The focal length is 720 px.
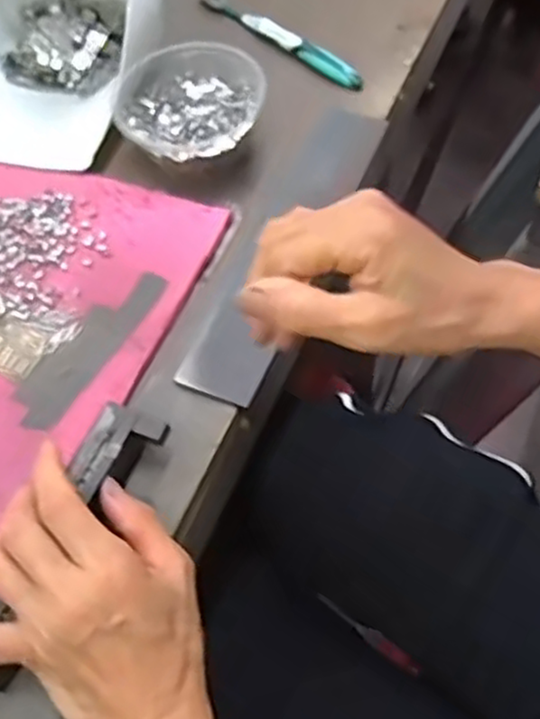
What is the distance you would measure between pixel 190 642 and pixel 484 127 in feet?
4.206

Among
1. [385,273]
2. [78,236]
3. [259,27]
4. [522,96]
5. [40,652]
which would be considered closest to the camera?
[385,273]

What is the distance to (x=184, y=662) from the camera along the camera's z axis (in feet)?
1.130

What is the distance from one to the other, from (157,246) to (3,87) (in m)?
0.235

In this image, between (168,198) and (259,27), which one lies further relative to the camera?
(259,27)

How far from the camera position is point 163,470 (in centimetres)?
41.3

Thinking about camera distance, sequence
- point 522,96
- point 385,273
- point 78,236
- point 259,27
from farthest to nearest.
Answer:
1. point 522,96
2. point 259,27
3. point 78,236
4. point 385,273

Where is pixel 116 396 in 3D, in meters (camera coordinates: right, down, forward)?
(-0.092, 0.022, 0.427)

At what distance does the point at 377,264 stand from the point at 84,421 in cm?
20.9

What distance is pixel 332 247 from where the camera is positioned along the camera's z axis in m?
0.301

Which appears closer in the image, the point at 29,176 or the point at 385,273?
the point at 385,273

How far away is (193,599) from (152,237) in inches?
9.26

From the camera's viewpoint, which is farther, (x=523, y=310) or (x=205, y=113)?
(x=205, y=113)

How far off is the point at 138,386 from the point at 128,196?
14.7 cm

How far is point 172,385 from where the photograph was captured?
43.9 cm

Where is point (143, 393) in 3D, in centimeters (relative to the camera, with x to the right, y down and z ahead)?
(-7.8, 2.1, 43.8)

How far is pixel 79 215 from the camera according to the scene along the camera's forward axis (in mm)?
493

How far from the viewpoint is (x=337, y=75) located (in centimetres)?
54.8

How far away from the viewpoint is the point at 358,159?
0.489m

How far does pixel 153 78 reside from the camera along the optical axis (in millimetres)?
517

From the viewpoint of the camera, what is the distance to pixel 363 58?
557 mm

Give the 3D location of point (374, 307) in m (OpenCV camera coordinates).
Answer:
(0.045, -0.023, 0.308)

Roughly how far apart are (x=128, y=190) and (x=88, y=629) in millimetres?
299
